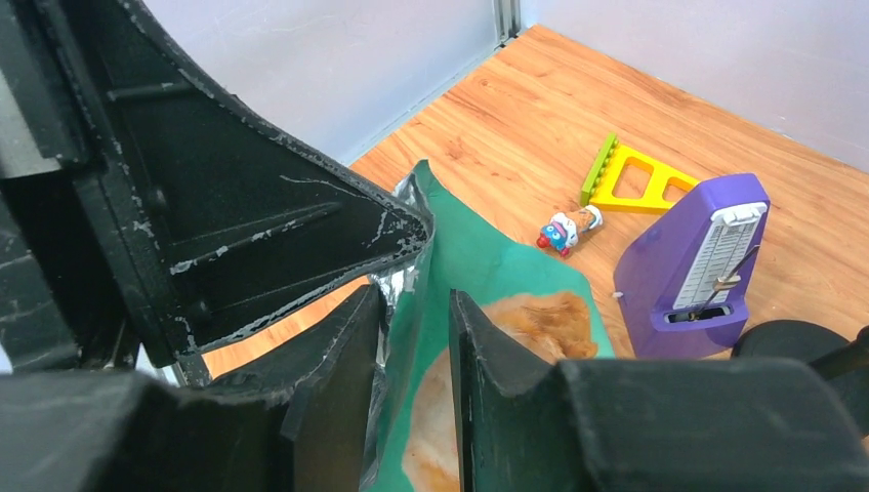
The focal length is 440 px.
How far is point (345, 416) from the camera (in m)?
0.10
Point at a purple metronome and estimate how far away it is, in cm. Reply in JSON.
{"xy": [686, 265], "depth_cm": 33.5}
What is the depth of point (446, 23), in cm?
68.8
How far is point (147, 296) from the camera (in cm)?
9.7
